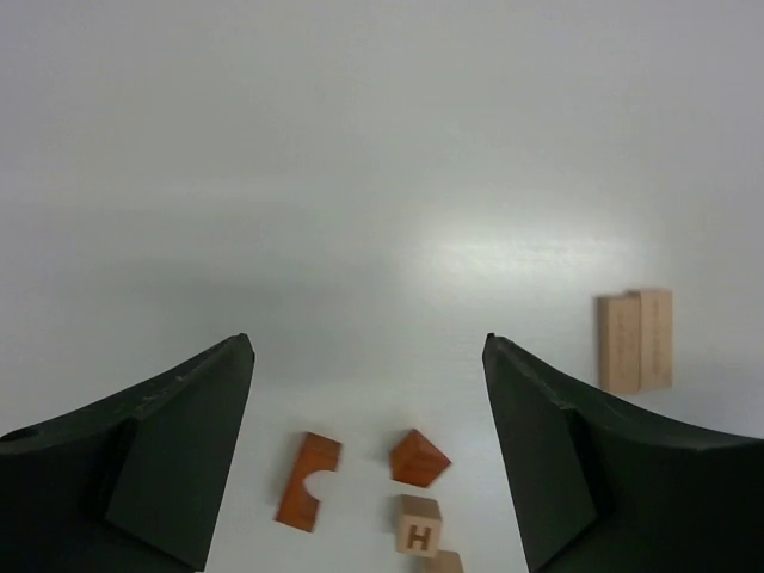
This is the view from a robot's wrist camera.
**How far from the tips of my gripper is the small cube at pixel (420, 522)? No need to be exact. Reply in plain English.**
Straight-line range from the fingertips to the small cube at pixel (420, 522): 0.24 m.

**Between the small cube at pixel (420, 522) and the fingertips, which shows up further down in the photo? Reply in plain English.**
In the photo, the small cube at pixel (420, 522) appears further down.

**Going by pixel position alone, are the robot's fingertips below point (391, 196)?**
Yes.

